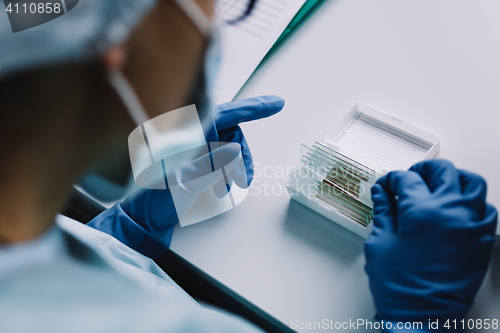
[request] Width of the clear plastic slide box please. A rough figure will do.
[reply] 9 cm
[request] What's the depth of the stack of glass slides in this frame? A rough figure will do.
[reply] 46 cm
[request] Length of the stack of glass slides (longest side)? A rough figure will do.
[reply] 8 cm
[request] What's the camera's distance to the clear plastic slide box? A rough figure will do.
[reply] 45 cm
